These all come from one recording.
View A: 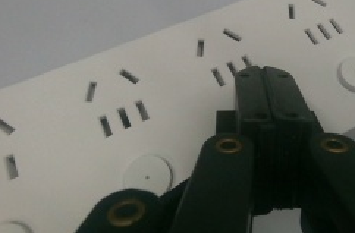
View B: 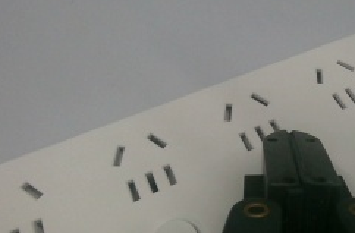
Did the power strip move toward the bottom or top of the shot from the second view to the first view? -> top
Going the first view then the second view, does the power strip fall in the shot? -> yes
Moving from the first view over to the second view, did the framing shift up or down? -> up
